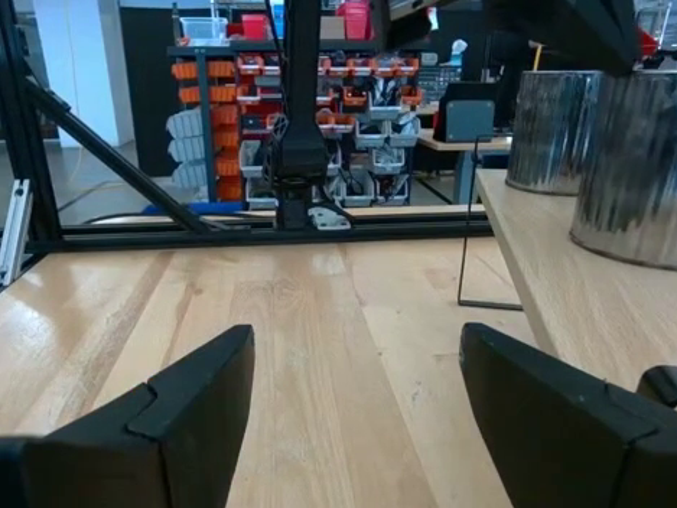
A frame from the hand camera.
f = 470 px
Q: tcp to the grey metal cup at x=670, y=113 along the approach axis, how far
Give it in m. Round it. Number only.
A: 0.12
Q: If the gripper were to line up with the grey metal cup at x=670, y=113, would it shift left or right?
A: right
